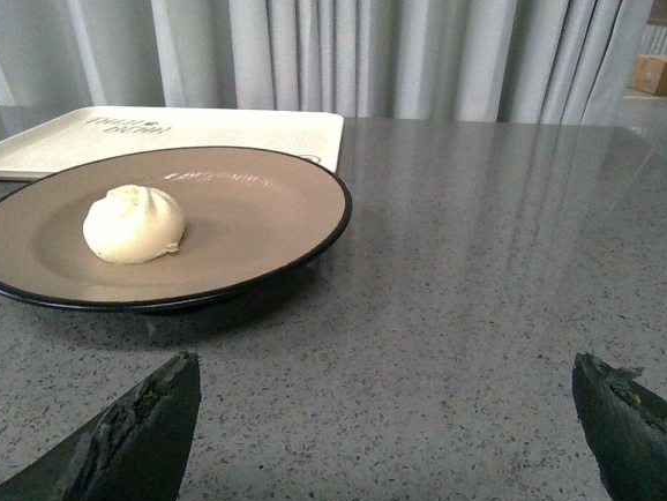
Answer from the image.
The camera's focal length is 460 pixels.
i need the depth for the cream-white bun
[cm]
around 26.4cm

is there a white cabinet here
no

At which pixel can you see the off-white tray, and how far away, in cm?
(222, 132), 61.5cm

